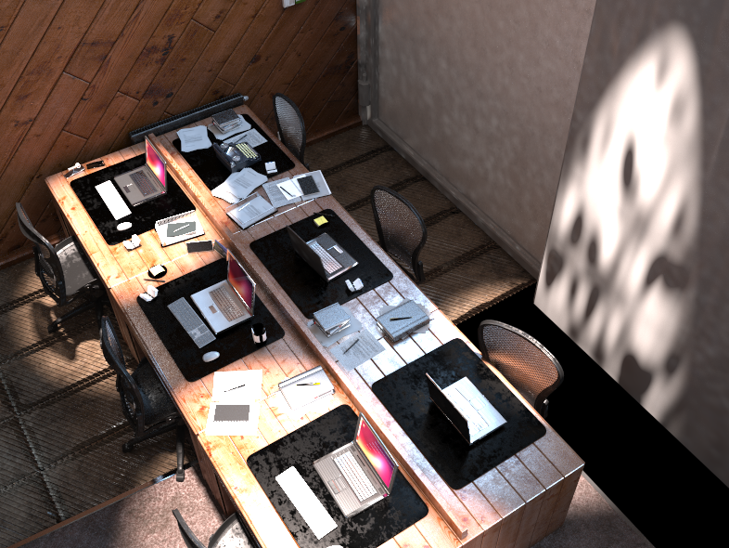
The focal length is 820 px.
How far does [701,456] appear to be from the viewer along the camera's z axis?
207 inches

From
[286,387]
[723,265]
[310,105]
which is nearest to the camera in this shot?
[723,265]

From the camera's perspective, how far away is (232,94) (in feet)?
22.8

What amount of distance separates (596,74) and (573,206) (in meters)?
0.96

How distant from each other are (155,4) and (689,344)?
4.39 metres

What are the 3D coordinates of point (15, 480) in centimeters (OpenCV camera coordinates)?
(-229, 135, 538)

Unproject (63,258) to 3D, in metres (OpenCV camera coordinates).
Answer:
(-2.23, -0.11, 6.10)

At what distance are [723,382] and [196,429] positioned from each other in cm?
308

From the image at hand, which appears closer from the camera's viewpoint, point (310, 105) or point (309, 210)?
point (309, 210)

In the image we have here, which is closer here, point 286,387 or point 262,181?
point 286,387

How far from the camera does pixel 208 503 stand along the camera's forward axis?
5244 mm

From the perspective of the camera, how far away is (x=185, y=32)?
6354mm

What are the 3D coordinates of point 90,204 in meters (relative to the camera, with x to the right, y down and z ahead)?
(-2.03, -0.51, 6.10)

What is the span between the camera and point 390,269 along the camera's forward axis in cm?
562

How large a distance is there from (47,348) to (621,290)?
412cm

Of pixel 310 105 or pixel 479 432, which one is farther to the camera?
pixel 310 105

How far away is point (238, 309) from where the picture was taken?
5.32 meters

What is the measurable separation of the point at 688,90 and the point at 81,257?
4309mm

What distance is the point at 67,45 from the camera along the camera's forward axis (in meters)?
5.89

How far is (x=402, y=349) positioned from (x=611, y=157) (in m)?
1.71

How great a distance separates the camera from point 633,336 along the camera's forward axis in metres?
5.34

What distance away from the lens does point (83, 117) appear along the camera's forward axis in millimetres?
6320

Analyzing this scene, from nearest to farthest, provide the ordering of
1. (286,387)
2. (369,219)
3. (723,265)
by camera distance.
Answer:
(723,265) < (286,387) < (369,219)
